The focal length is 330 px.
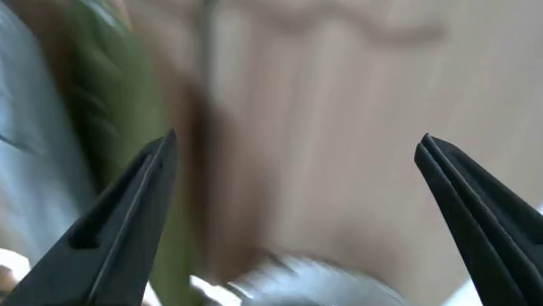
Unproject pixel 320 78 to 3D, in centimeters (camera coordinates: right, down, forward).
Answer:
(9.8, -14.4, 64.6)

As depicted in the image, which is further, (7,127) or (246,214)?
(246,214)

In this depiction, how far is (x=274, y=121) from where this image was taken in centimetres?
70.7

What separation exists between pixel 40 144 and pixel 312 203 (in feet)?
1.98

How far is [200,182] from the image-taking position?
0.83 meters

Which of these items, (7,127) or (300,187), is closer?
(7,127)

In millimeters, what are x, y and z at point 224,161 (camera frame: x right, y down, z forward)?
(-108, 21, 781)

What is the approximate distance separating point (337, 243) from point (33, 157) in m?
0.75

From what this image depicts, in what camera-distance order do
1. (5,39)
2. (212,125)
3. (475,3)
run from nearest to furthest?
(5,39) → (475,3) → (212,125)

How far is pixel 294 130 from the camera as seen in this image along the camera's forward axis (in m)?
0.71

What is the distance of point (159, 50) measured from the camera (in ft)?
2.15

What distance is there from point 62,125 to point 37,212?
115 millimetres

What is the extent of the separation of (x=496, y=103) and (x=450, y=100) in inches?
3.62

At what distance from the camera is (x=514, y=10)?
1.796 feet

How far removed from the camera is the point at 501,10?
550 millimetres

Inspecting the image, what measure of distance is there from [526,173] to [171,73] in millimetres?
813

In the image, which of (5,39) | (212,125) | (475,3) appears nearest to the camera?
(5,39)

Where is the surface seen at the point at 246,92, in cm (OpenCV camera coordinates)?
(-4.9, -12.3, 68.3)

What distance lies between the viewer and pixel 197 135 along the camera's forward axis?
0.74 meters

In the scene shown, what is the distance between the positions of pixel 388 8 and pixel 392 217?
20.37 inches

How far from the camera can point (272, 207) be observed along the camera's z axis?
854mm

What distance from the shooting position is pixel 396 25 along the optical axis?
0.58m

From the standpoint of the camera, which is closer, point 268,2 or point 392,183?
point 268,2
